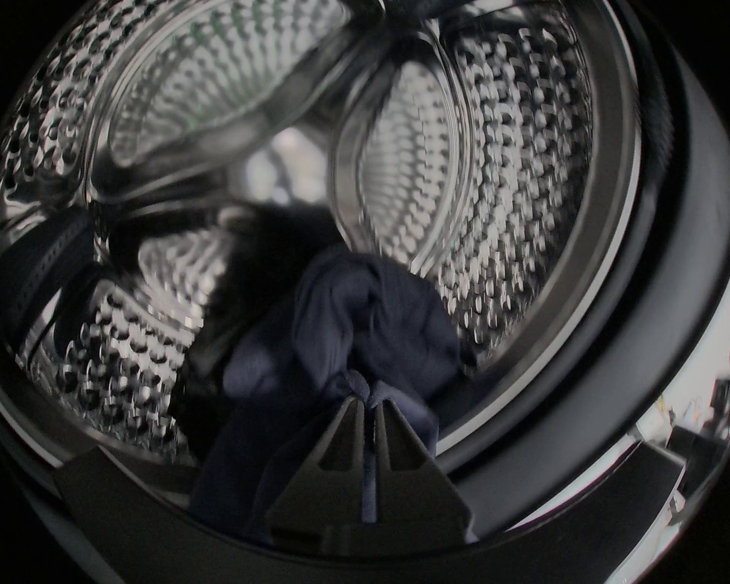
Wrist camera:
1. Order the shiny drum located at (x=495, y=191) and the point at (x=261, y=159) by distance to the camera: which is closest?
the point at (x=261, y=159)
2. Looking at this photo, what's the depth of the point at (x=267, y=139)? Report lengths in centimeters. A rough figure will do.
14cm
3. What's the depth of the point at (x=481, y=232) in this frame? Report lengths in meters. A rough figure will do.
0.23m
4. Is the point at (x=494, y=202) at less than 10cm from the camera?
no
